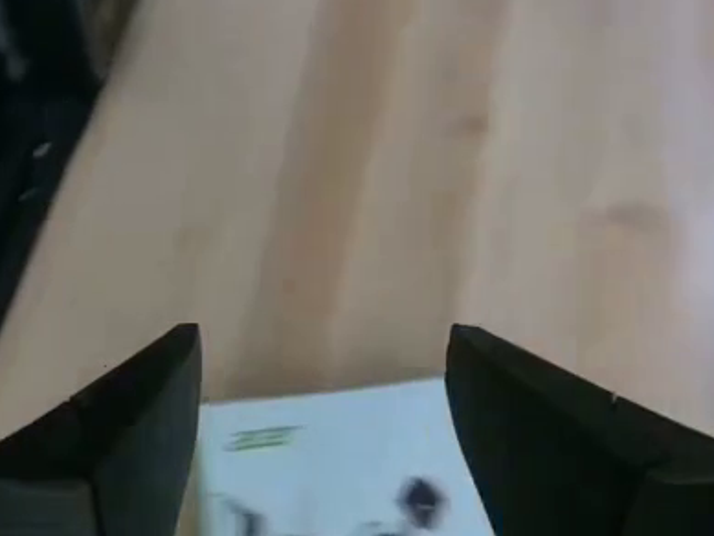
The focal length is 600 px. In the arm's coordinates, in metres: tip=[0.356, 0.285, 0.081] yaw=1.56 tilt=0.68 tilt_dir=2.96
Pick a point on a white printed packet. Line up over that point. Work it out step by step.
White printed packet: pixel (327, 481)
Spot straight below the gripper: (284, 393)
Gap right in the image ≈ 0.012 m
Gap up in the image ≈ -0.024 m
Image right, in the arm's axes = (cos(yaw), sin(yaw)) = (cos(1.56), sin(1.56)) = (0.011, 1.000)
Image up, in the arm's axes = (-sin(yaw), cos(yaw)) = (-1.000, 0.011)
Move = gap right × image right + gap up × image up = 0.012 × (0.011, 1.000) + (-0.024) × (-1.000, 0.011) = (0.024, 0.012) m
Target = tip + move = (0.356, 0.285) + (0.024, 0.012) = (0.380, 0.297) m
Distance to move = √(0.024² + 0.012²) = 0.027 m
Lined up before the move (within 0.02 m)? 0.027 ≥ 0.02, so no
